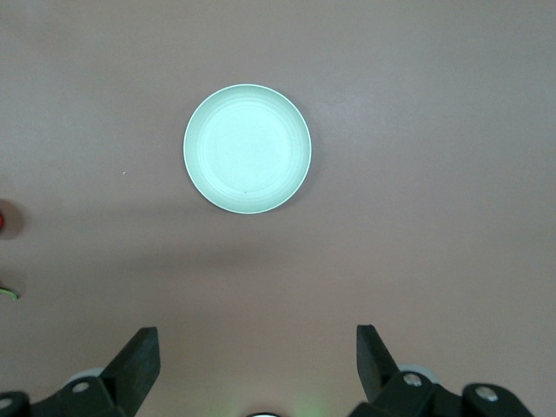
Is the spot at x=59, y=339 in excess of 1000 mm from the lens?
No.

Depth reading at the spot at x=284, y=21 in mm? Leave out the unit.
576

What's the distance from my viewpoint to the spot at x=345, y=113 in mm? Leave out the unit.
601

